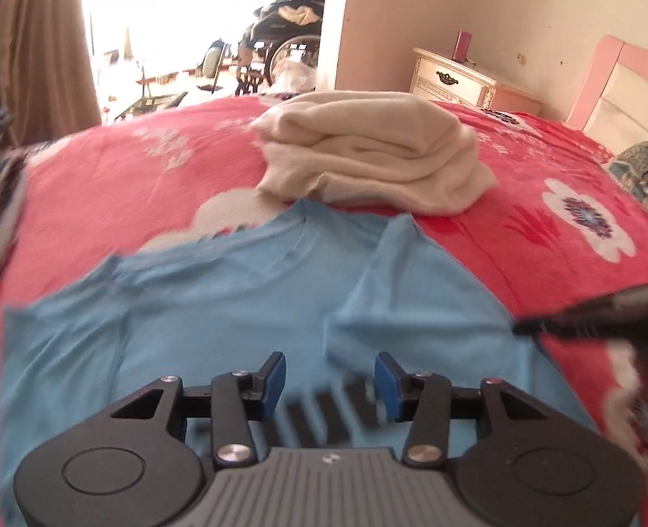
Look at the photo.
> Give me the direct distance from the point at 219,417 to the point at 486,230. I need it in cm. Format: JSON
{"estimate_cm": 37.9}
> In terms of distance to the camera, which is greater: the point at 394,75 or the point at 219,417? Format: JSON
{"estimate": "point at 394,75"}
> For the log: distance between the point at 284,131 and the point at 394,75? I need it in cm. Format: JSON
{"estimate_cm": 141.6}
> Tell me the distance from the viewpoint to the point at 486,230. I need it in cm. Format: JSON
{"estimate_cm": 36.3}
